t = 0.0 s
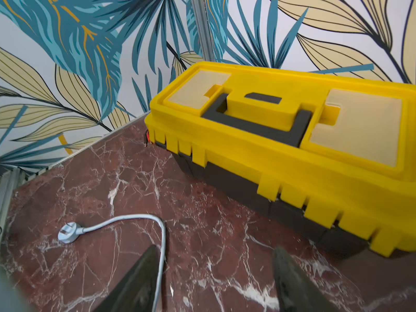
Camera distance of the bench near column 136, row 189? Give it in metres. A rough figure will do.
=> 0.42m.
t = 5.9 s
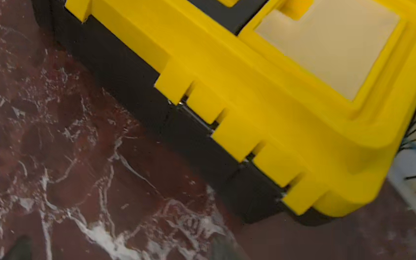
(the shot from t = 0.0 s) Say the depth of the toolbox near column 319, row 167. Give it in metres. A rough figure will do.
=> 0.16m.
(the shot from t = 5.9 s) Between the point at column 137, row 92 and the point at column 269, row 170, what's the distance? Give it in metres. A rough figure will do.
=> 0.15m.
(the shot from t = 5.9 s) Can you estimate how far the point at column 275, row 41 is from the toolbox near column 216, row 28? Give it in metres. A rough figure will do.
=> 0.04m.
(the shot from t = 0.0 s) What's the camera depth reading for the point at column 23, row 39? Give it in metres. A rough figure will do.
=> 0.43m.
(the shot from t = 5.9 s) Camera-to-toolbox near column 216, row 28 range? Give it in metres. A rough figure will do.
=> 0.22m.
